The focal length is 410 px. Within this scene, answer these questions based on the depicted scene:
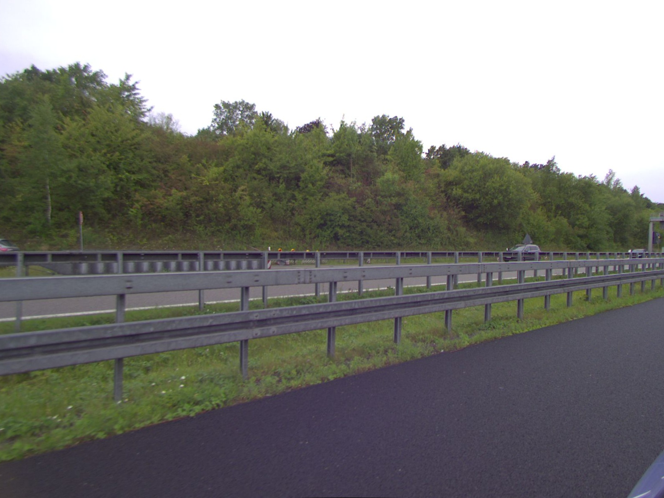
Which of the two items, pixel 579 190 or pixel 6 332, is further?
pixel 579 190

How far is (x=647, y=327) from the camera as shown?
7500 mm

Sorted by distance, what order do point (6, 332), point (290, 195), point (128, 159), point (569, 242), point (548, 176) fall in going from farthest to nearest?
point (548, 176) > point (569, 242) > point (290, 195) > point (128, 159) > point (6, 332)

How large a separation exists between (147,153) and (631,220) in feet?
268

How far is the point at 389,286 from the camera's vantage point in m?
10.9

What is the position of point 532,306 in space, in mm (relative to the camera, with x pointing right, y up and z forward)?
(5162, -1433, 10439)

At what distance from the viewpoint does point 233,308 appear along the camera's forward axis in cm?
810

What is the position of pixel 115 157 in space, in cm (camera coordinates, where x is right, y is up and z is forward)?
(-1645, 670, 3200)

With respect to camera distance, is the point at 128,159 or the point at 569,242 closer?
the point at 128,159

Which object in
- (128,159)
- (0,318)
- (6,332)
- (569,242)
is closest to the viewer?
(6,332)

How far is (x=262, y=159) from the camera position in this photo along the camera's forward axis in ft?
128

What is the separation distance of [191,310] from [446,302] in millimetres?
4556

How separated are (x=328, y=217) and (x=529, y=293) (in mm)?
28580

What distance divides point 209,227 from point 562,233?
5060cm

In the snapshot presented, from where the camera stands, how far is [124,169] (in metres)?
34.4

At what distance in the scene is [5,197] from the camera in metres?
29.3

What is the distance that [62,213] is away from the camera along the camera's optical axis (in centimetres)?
2994

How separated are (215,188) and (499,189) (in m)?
32.7

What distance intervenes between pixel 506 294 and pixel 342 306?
351 centimetres

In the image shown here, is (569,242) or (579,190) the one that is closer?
(569,242)

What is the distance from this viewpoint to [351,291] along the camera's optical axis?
10.9 meters

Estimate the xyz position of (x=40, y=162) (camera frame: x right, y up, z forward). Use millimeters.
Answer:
(-19192, 5535, 27908)

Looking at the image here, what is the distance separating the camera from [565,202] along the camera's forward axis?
65.7m
